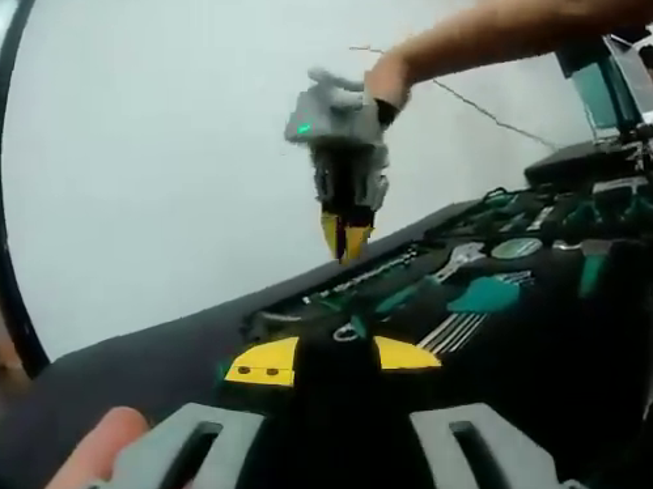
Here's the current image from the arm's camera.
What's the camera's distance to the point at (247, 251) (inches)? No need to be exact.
21

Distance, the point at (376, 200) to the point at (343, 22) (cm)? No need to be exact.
72

